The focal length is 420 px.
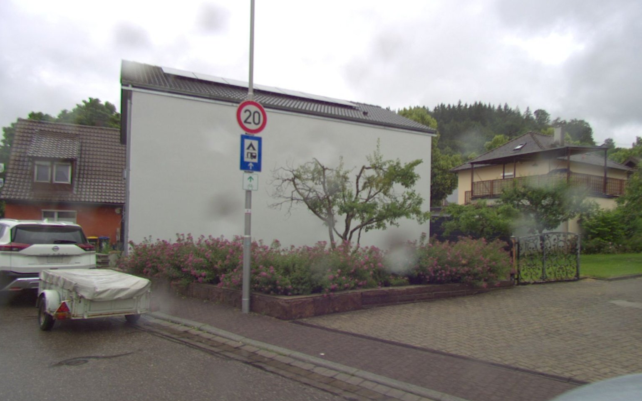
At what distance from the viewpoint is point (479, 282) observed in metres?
8.95

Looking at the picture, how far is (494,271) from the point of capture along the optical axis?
917 centimetres

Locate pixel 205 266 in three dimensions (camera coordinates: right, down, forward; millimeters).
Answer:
(-2333, 1312, 8393)

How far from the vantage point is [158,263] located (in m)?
10.3

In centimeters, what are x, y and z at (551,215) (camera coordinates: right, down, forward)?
(896, 56, 1591)

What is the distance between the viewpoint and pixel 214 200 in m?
13.3

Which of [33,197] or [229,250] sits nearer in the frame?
[229,250]

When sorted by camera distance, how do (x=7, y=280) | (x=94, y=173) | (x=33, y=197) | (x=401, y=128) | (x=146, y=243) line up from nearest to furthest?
(x=7, y=280)
(x=146, y=243)
(x=401, y=128)
(x=33, y=197)
(x=94, y=173)

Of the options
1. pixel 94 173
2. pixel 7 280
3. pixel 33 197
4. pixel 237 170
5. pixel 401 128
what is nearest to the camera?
pixel 7 280

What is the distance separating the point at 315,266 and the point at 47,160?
2277 cm

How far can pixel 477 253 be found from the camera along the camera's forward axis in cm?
906

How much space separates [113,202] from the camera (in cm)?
2452

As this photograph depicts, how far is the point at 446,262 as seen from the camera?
8.56 m

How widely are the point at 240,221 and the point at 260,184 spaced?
1366 mm

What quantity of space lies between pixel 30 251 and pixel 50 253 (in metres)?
0.33

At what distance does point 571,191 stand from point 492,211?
171 inches

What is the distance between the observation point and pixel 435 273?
8607mm

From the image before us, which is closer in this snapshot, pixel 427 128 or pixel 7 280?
pixel 7 280

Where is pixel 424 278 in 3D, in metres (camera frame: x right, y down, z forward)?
(2.17, 1.59, 8.55)

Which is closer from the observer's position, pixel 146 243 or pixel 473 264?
pixel 473 264

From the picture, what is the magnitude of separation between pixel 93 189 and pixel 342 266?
2220cm

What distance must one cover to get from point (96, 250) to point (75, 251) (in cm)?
51

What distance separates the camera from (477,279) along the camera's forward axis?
891 centimetres
